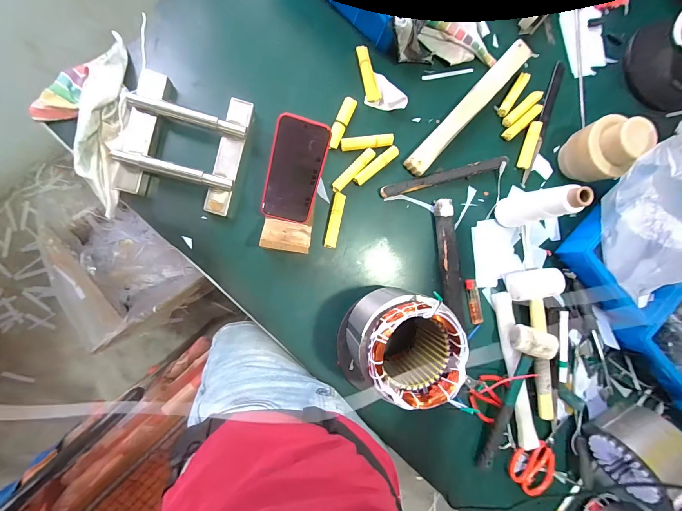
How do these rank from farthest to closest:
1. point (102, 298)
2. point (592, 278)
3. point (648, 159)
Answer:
point (102, 298)
point (592, 278)
point (648, 159)

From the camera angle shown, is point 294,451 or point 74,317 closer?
point 294,451

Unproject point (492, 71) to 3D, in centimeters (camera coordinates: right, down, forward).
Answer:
(29.2, -35.6, 59.8)

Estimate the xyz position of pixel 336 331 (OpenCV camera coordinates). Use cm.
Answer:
(-0.9, 13.8, 56.4)

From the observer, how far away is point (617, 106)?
71.1 centimetres

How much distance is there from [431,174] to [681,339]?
56.4 cm

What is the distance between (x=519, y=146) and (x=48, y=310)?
1546mm

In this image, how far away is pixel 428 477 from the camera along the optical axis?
610 millimetres

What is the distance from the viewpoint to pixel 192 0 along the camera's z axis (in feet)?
1.736

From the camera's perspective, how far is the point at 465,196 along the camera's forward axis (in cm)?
60.9

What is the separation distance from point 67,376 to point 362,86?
54.42 inches

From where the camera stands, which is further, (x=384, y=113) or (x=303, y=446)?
(x=384, y=113)

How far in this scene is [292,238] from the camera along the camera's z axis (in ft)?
1.644

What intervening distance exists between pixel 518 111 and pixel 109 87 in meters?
0.719

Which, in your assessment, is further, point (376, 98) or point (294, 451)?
point (376, 98)

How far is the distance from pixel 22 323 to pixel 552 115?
5.592 feet

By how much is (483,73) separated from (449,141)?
0.519 ft

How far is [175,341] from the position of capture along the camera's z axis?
1.173m

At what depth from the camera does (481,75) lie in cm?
60.1

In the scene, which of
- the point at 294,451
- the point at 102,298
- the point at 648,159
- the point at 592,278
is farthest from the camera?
the point at 102,298

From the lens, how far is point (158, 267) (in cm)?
94.4

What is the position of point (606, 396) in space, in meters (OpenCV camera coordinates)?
(0.559, 0.298, 0.653)

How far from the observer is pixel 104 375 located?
113.3 cm
